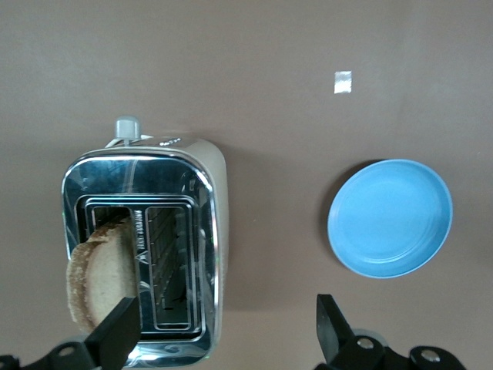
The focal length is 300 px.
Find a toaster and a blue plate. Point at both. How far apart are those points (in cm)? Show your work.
Toaster: at (204, 186), depth ≈ 28.8 cm
Blue plate: at (390, 218), depth ≈ 48.7 cm
Gap in the image plane ≈ 27.9 cm
Depth gap = 48.7 - 28.8 = 19.9 cm
Straight-line distance = √(gap in the image plane² + depth gap²) = √(27.9² + 19.9²) = 34.3 cm
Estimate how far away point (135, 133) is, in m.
0.328
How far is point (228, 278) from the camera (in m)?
0.513
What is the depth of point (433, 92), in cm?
44.8
